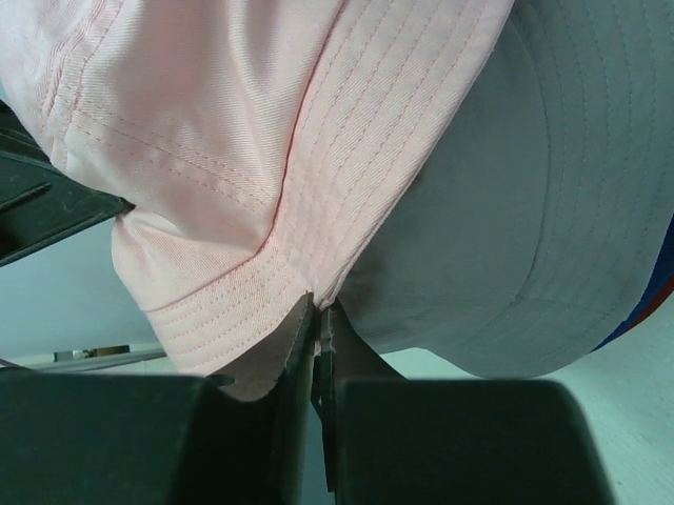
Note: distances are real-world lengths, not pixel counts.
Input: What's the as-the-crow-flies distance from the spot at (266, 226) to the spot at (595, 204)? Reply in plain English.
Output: Approximately 12.6cm.
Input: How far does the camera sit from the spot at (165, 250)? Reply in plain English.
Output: 16.4cm.
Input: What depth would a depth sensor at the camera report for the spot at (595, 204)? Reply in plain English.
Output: It's roughly 15.9cm from the lens.
